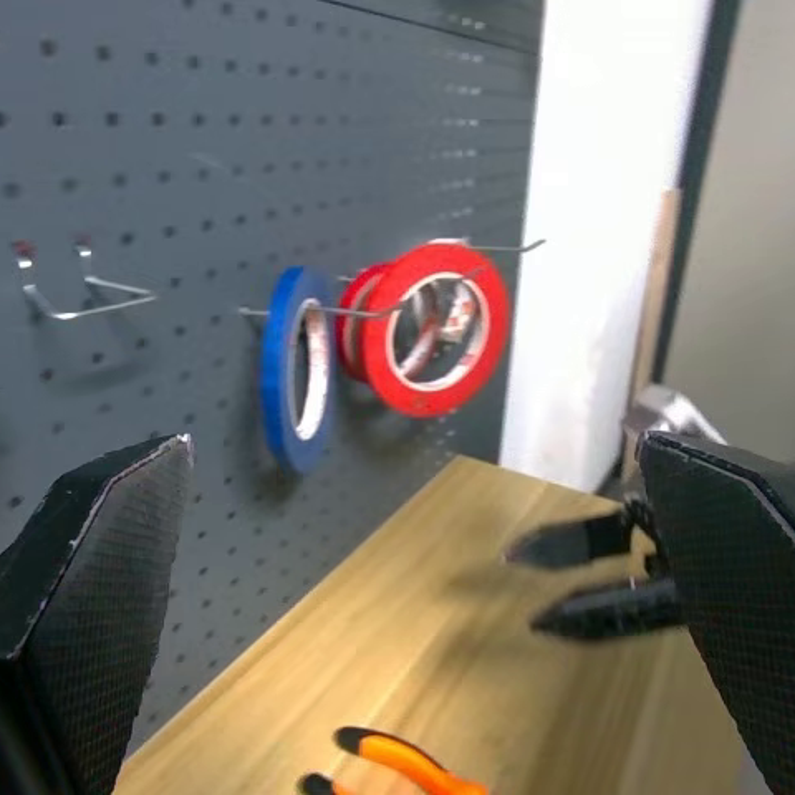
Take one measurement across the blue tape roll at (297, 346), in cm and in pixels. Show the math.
True size ≈ 11.1 cm
Edges: (297, 267), (297, 471)
Size in the image = 471 - 267 = 204 px
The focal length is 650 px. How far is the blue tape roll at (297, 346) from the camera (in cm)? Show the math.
Depth = focal length × true size / size in the image = 650 × 11.1 / 204 = 35.4 cm
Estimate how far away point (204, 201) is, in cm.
30.9
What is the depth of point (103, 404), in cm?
28.7
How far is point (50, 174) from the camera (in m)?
0.242
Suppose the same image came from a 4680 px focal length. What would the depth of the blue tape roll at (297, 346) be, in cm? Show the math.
Depth = focal length × true size / size in the image = 4680 × 11.1 / 204 = 254.6 cm
